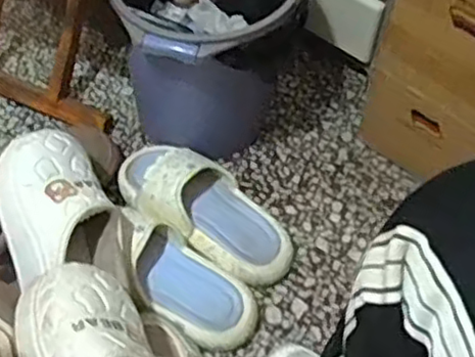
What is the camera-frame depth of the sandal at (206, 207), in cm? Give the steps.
Opposite edges: (127, 156), (290, 267)
Physical span across the line of sight: about 24.0 cm
Apparent span = sqrt((290 - 127)^2 + (267 - 156)^2) = 197 px
Focal length: about 680 px
Depth = focal length * physical span / apparent span = 680 * 24.0 / 197 = 82.8 cm
